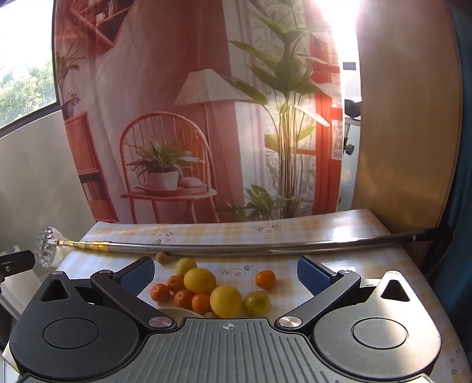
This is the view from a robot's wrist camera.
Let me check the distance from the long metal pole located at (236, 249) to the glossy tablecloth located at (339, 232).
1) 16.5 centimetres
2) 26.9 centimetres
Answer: 2
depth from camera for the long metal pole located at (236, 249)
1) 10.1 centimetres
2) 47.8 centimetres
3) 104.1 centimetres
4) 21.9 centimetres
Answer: 2
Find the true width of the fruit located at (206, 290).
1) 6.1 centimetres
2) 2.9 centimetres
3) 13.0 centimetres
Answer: 1
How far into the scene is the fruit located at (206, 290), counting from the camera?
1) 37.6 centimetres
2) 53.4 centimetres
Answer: 1
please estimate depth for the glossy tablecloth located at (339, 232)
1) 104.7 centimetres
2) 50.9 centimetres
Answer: 2
